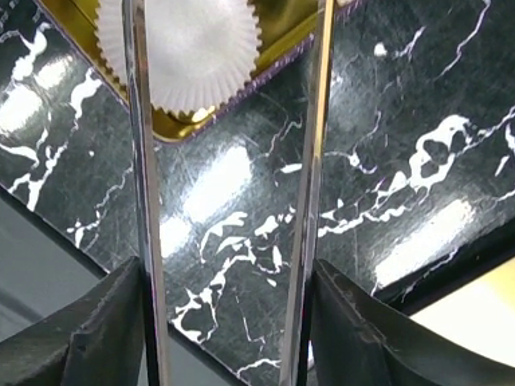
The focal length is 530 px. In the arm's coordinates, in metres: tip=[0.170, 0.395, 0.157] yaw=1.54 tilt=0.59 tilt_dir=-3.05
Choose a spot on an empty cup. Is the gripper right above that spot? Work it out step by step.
Empty cup: at (177, 32)
Going straight down, the gripper lands at: (250, 161)
Gap right in the picture: about -0.030 m
Gap up in the picture: about 0.066 m
Picture right, in the arm's axes = (cos(yaw), sin(yaw)) = (cos(1.54), sin(1.54)) = (0.031, 1.000)
Picture up, in the arm's axes = (-sin(yaw), cos(yaw)) = (-1.000, 0.031)
Move = gap right * picture right + gap up * picture up = -0.030 * (0.031, 1.000) + 0.066 * (-1.000, 0.031) = (-0.067, -0.028) m
Goal = tip + move = (0.170, 0.395) + (-0.067, -0.028) = (0.103, 0.367) m
Length of the move = sqrt((-0.067)^2 + (-0.028)^2) = 0.073 m
Lined up (within 0.02 m)? 0.073 >= 0.02, so no
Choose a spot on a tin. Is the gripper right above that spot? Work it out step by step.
Tin: at (280, 8)
Going straight down, the gripper lands at: (250, 161)
Gap right in the picture: about 0.016 m
Gap up in the picture: about 0.077 m
Picture right, in the arm's axes = (cos(yaw), sin(yaw)) = (cos(1.54), sin(1.54)) = (0.031, 1.000)
Picture up, in the arm's axes = (-sin(yaw), cos(yaw)) = (-1.000, 0.031)
Move = gap right * picture right + gap up * picture up = 0.016 * (0.031, 1.000) + 0.077 * (-1.000, 0.031) = (-0.077, 0.018) m
Goal = tip + move = (0.170, 0.395) + (-0.077, 0.018) = (0.093, 0.413) m
Length of the move = sqrt((-0.077)^2 + 0.018^2) = 0.079 m
Lined up (within 0.02 m)? 0.079 >= 0.02, so no
